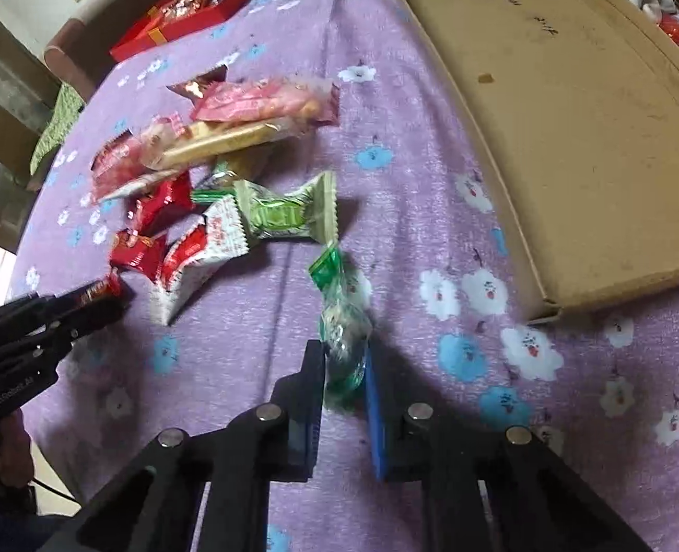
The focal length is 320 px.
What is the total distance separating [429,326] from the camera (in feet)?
0.409

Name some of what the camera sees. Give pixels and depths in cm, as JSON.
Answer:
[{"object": "empty cardboard tray", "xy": [582, 133], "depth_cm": 12.6}, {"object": "green candy", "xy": [341, 321], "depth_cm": 12.1}]

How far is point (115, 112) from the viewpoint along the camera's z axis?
0.293 m

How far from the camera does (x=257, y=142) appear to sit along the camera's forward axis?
150 millimetres

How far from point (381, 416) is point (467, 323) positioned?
6.0cm

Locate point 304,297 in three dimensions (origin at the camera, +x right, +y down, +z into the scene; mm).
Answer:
(-16, 10, 146)

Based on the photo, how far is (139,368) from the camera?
0.161m

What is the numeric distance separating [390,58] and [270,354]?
196 mm

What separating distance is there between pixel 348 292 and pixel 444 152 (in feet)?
0.276

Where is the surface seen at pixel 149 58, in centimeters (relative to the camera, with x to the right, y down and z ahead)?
(-27.8, -31.1, 32.3)

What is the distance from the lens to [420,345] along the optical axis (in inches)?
4.87

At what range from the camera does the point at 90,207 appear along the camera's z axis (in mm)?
237

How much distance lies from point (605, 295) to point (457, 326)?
6.6 centimetres

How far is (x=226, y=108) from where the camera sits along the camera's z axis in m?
0.171

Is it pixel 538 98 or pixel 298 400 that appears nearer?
pixel 298 400

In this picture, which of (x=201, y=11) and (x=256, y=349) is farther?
(x=201, y=11)

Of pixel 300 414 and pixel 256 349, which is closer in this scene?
pixel 300 414

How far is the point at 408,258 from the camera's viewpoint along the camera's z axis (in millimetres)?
136
